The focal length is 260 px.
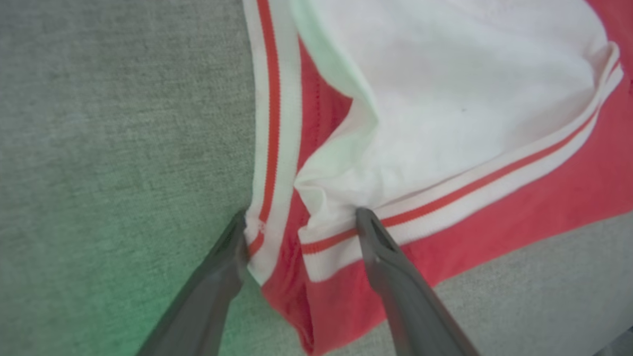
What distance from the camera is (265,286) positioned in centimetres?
9.3

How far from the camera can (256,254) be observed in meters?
0.090

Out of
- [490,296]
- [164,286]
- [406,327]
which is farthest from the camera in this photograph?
[490,296]

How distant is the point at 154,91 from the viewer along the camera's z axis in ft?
0.260

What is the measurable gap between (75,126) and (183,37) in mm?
43

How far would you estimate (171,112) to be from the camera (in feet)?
0.264

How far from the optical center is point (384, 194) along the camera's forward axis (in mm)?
101

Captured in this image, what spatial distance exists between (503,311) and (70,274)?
0.580 feet

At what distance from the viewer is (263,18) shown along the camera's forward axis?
82 millimetres

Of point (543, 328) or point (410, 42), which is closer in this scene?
point (410, 42)

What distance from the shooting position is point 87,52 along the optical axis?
74mm

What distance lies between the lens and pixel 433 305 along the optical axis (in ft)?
0.208

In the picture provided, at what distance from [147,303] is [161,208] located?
0.033 m

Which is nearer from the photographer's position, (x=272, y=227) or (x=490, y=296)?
(x=272, y=227)

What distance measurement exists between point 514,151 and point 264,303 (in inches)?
4.80

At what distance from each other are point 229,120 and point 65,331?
0.295 feet

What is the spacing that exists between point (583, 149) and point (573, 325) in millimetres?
97

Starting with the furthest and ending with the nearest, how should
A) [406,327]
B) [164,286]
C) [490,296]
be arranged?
[490,296] → [164,286] → [406,327]

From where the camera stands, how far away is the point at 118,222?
8.1 centimetres

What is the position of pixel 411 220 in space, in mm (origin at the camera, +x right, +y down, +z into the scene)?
(38, 17, 106)

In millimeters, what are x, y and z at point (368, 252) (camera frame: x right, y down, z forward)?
(16, 23, 83)

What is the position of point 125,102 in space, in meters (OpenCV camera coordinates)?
(-0.059, -0.023, 0.078)

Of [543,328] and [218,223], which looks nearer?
[218,223]
